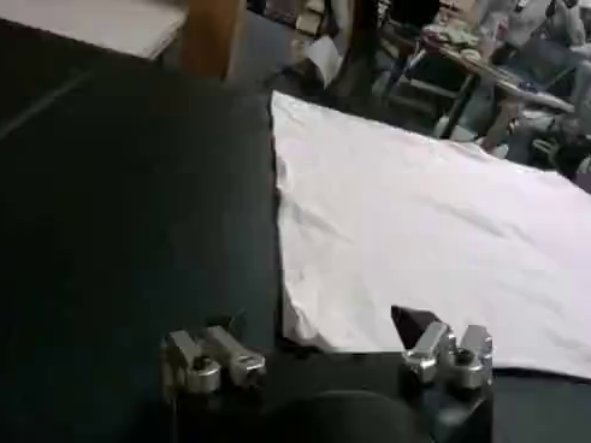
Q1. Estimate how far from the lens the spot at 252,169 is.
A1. 45.5 cm, roughly.

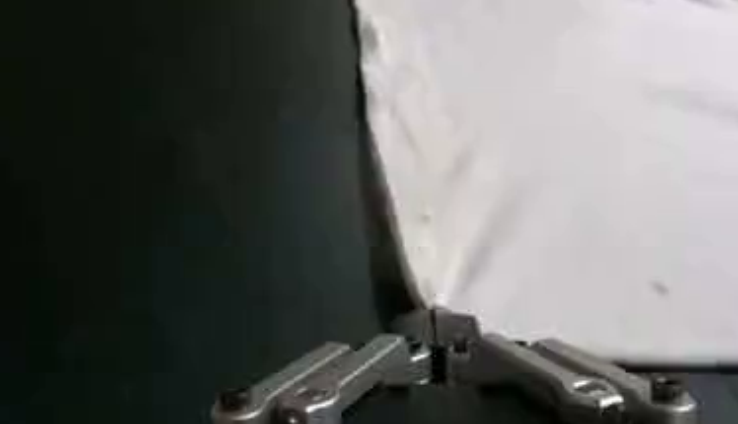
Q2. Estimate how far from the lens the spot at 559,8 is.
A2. 50.1 cm, roughly.

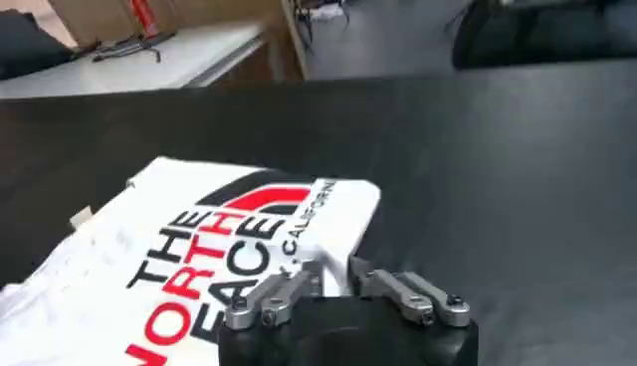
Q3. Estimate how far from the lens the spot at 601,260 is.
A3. 21.1 cm, roughly.

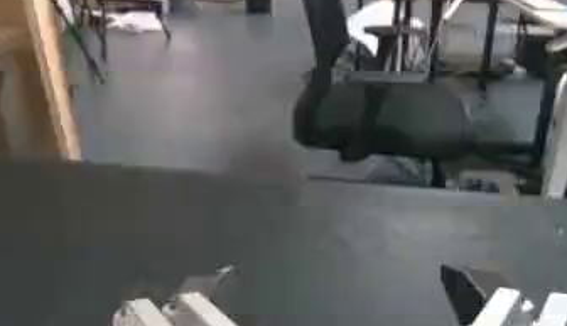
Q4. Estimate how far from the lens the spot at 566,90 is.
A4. 152.0 cm, roughly.

